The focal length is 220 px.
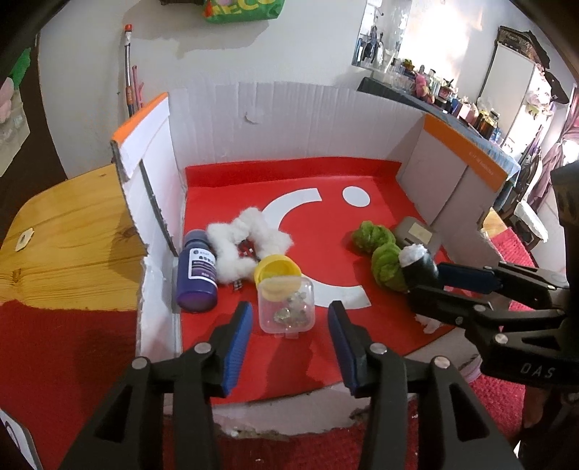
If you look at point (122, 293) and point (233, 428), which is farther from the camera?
point (122, 293)

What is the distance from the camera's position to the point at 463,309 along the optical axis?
0.302ft

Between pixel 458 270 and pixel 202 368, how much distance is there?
0.176 metres

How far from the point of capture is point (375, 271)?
6.31 inches

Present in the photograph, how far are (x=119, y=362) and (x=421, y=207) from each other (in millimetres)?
335

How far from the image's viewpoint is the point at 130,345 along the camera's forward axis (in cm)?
11.6

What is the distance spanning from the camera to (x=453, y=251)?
195 millimetres

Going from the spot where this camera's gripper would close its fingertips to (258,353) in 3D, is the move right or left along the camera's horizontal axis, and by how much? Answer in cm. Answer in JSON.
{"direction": "left", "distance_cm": 1.9}

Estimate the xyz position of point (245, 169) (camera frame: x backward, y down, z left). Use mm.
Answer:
(-210, -82, 45)

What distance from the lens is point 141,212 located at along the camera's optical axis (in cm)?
10.3

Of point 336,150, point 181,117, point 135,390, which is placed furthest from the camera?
point 336,150

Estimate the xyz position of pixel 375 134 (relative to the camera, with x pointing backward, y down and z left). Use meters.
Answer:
(-0.212, -0.130, -0.095)

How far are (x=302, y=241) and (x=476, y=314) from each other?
0.464 ft

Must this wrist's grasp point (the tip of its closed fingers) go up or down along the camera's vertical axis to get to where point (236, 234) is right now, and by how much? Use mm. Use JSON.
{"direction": "up", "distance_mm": 47}

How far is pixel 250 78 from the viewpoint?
2.751 feet

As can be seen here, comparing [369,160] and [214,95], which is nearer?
[214,95]

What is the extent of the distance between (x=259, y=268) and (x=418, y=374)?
10.5 cm

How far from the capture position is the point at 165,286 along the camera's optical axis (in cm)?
12.7

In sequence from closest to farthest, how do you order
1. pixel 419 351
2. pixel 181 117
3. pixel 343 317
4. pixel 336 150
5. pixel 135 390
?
pixel 135 390, pixel 343 317, pixel 419 351, pixel 181 117, pixel 336 150

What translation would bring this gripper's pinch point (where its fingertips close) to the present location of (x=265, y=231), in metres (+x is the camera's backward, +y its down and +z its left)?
(-0.037, -0.050, 0.019)

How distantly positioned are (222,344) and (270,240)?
96 mm

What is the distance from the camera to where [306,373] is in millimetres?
119

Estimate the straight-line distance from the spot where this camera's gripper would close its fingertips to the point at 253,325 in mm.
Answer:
27

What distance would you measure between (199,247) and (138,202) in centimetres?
5.4

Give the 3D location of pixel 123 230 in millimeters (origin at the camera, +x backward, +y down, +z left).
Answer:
(-178, -21, 169)

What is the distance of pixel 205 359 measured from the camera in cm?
7.0
